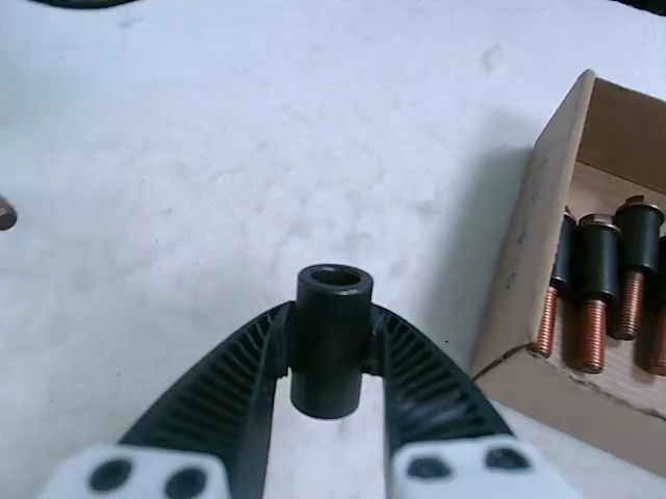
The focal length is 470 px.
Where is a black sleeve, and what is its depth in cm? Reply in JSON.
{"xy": [331, 337], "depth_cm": 12.0}
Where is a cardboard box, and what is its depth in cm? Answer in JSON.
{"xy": [526, 251], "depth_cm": 18.6}
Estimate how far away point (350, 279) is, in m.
0.13
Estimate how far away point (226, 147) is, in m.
0.24
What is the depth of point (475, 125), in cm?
26.7
